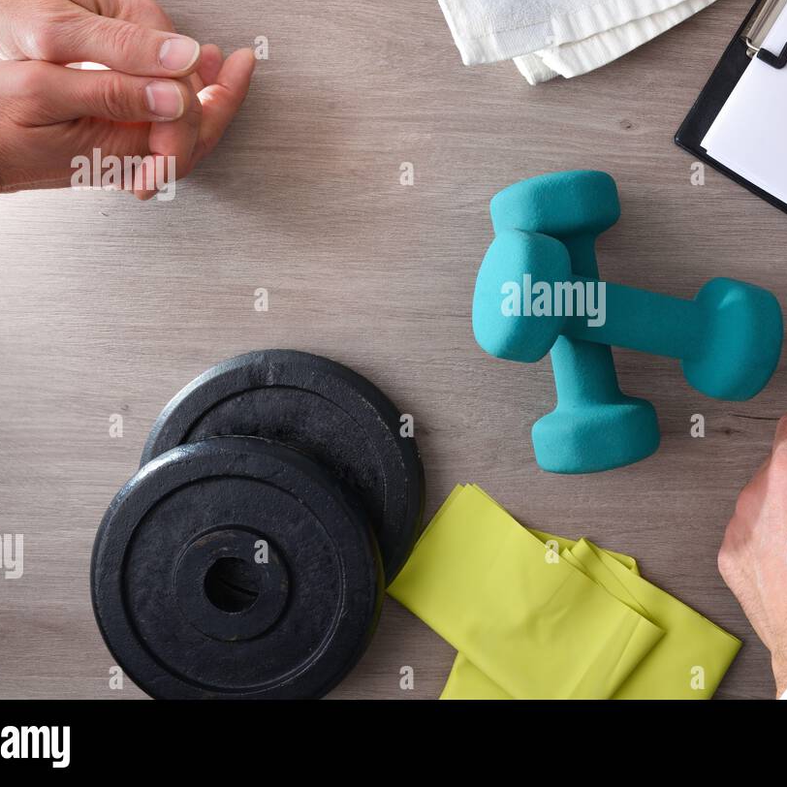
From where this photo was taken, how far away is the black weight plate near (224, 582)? In this image, the depth of the black weight plate near (224, 582) is roughly 658 millimeters.
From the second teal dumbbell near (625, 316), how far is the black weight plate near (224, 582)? The black weight plate near (224, 582) lies at a distance from the second teal dumbbell near (625, 316) of about 276 millimeters.
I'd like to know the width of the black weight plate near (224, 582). To fit around the black weight plate near (224, 582), the fingers should spread 161 millimeters.
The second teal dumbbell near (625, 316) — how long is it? At full length, the second teal dumbbell near (625, 316) measures close to 163 millimeters.
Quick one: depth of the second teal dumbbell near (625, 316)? From the lens, the second teal dumbbell near (625, 316) is about 604 millimeters away.
